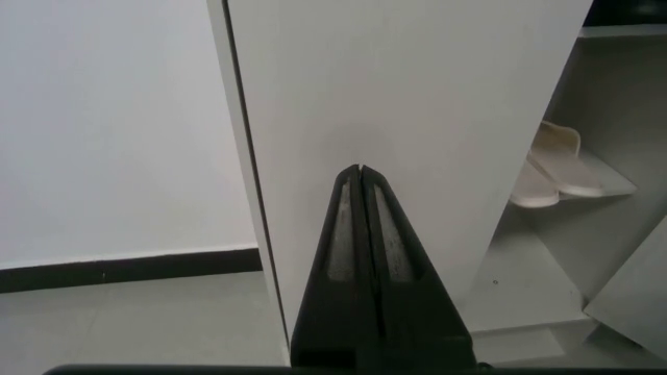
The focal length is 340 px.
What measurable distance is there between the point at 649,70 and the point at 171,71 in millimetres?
598

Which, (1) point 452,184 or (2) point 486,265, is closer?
(1) point 452,184

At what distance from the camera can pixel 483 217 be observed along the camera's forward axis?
0.326 m

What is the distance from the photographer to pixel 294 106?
22.4 centimetres

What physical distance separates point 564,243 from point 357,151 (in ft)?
1.601

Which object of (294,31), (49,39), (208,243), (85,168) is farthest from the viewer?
(208,243)

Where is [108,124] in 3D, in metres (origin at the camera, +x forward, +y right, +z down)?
(0.500, -0.328, -0.098)

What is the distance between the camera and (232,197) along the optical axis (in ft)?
1.992

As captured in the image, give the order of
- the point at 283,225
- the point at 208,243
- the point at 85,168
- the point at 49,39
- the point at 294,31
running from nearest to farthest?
the point at 294,31
the point at 283,225
the point at 49,39
the point at 85,168
the point at 208,243

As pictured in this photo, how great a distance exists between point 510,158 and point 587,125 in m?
0.319

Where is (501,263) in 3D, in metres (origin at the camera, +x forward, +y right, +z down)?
(0.580, 0.289, 0.122)

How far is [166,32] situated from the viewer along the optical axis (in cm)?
43.2

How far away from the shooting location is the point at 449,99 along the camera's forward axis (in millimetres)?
240

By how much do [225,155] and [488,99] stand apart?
41.9 centimetres

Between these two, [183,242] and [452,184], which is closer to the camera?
[452,184]

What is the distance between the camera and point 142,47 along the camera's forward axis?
440 millimetres

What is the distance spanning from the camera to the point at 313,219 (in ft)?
0.910

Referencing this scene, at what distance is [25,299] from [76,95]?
48.1cm

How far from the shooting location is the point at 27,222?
23.45 inches

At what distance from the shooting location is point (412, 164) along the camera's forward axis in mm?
271

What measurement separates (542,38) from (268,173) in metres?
0.206

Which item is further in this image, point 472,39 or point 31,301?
point 31,301

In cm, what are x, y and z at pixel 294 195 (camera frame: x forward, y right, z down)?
(26.3, -2.9, 0.3)
